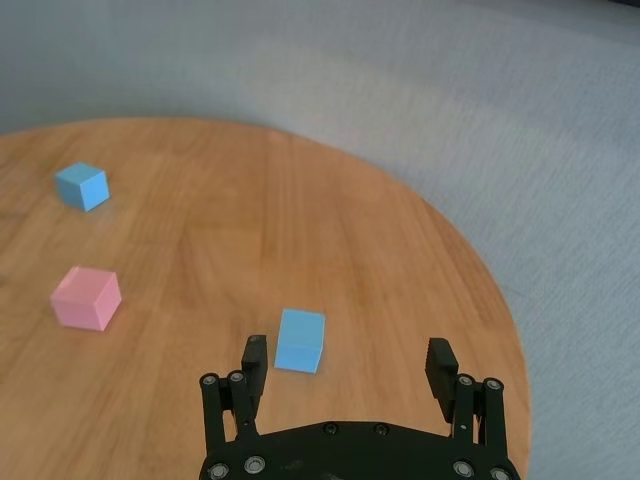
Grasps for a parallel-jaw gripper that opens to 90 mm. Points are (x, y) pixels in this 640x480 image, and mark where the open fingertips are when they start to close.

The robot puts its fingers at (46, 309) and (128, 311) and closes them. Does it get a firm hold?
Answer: Yes

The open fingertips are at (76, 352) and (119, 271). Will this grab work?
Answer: Yes

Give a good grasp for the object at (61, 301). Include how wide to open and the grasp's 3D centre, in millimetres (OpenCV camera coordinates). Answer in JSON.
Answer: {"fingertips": [[42, 297], [141, 309]], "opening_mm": 70, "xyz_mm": [-164, 44, 284]}

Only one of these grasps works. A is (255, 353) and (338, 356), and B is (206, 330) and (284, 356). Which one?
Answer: A

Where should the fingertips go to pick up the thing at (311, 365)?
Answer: [[262, 344], [332, 352]]

